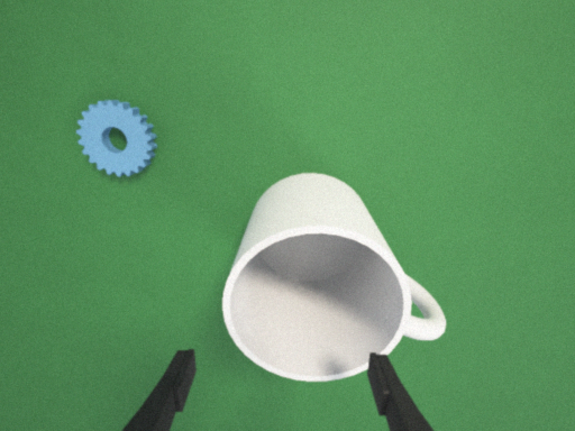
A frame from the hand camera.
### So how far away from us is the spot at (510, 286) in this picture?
221 millimeters.

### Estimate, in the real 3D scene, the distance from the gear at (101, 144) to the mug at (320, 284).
160 millimeters.

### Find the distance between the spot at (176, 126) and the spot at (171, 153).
17 millimeters.

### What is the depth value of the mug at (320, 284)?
215 millimeters.

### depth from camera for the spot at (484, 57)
171 millimeters.

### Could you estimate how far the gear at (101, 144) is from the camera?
186 millimeters.

